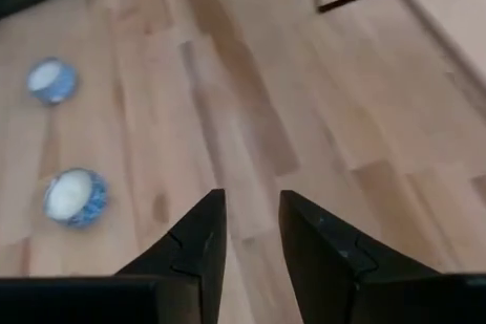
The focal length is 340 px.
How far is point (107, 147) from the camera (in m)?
0.413
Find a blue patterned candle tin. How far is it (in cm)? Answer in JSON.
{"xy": [76, 195], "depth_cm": 35.3}
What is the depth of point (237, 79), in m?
0.416
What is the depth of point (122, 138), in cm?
41.4
